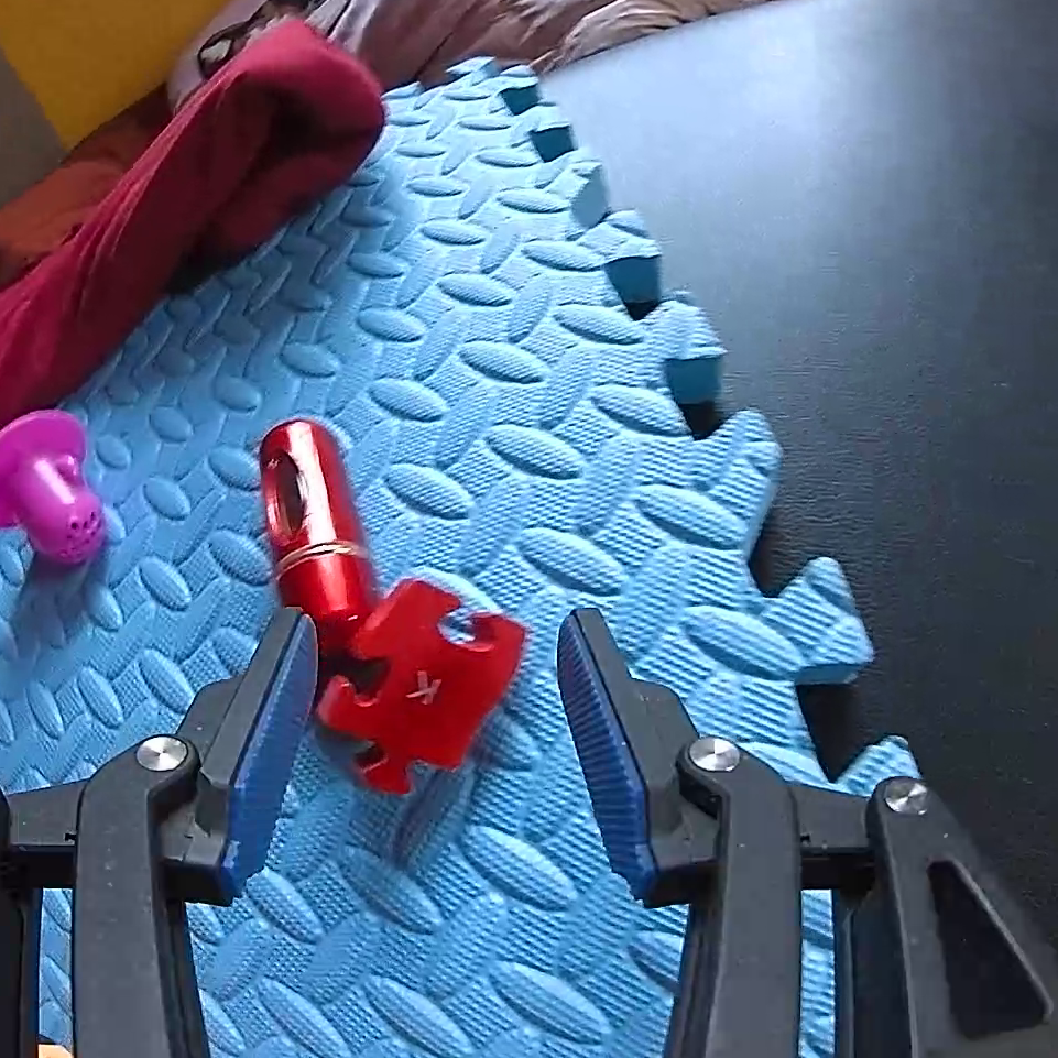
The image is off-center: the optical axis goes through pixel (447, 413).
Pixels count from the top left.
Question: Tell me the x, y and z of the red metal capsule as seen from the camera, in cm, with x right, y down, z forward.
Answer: (-3.1, 2.2, 16.9)

